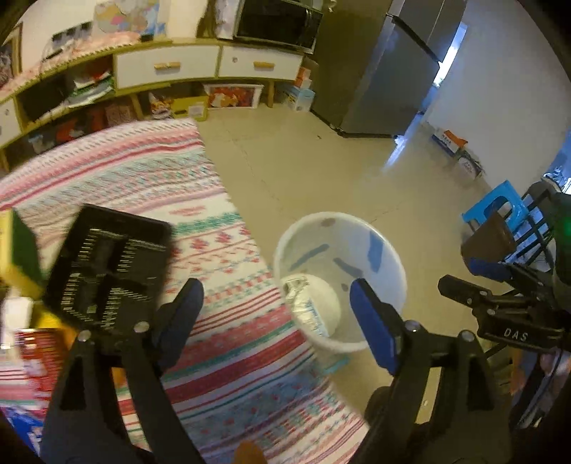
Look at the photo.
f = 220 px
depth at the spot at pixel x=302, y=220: 28.0 cm
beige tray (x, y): Not in view
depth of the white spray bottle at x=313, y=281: Not found
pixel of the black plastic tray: x=107, y=271
